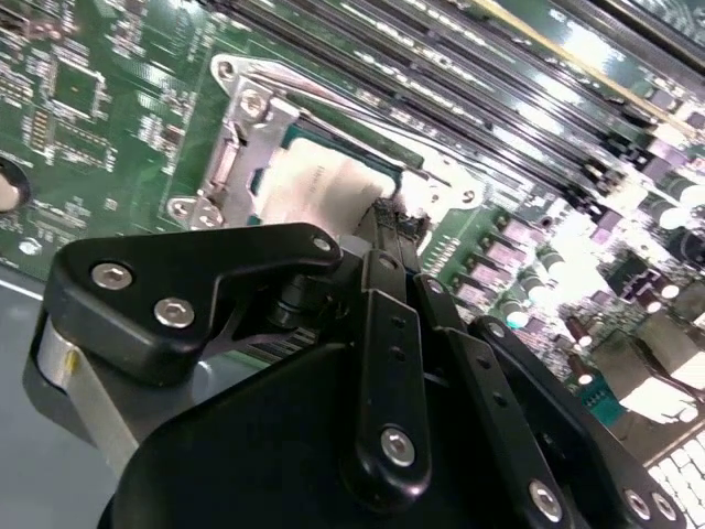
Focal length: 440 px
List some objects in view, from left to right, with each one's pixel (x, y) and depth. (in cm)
green motherboard: [111, 111], 15.2 cm
black memory slot: [308, 46], 13.6 cm
black memory slot: [434, 77], 13.9 cm
black memory slot: [479, 62], 13.6 cm
cylindrical capacitor: [516, 317], 17.6 cm
cylindrical capacitor: [535, 290], 16.9 cm
cylindrical capacitor: [553, 262], 16.5 cm
cylindrical capacitor: [578, 332], 17.8 cm
cylindrical capacitor: [584, 375], 18.5 cm
black memory slot: [636, 18], 12.6 cm
cylindrical capacitor: [646, 299], 16.6 cm
black memory slot: [647, 51], 13.1 cm
cylindrical capacitor: [662, 284], 16.2 cm
cylindrical capacitor: [668, 216], 15.3 cm
cylindrical capacitor: [686, 246], 15.3 cm
cylindrical capacitor: [691, 195], 14.9 cm

